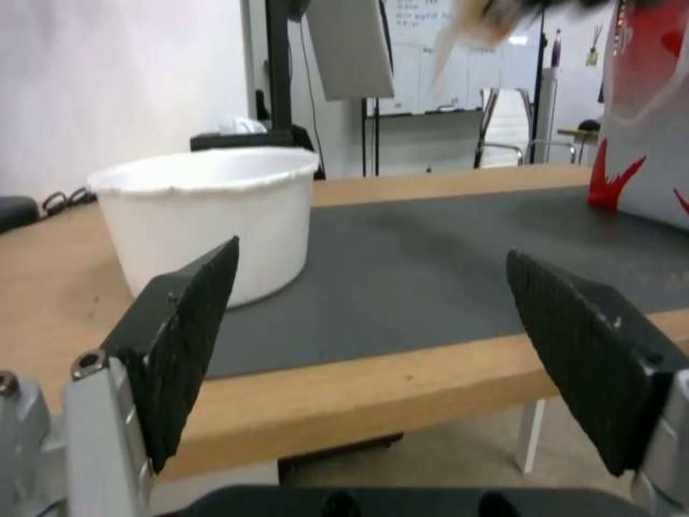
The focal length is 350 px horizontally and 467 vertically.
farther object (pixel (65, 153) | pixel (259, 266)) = pixel (65, 153)
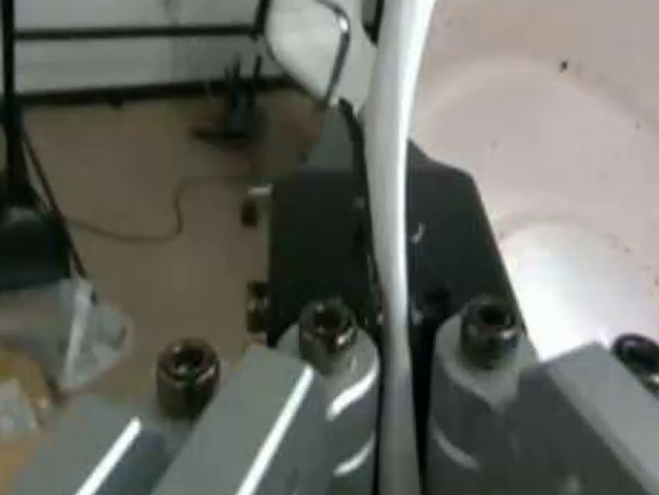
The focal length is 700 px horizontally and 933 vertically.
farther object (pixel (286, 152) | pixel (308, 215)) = pixel (286, 152)
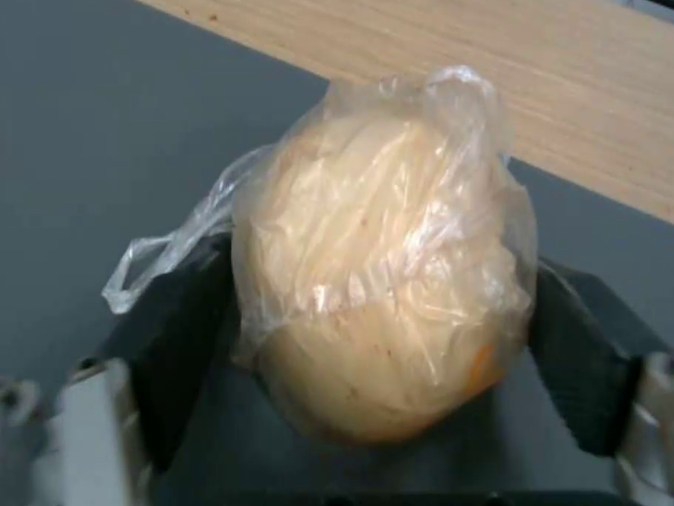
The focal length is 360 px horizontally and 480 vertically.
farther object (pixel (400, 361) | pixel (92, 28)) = pixel (92, 28)
